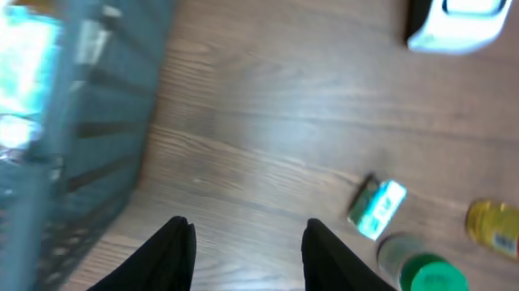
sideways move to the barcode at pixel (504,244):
Right by 30.8 cm.
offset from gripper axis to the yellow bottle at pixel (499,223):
Right by 31.3 cm, then down by 19.1 cm.
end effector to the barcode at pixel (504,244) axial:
18.0 cm.
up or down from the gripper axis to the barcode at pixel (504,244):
Down.
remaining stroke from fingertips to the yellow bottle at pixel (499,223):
20.1 cm.
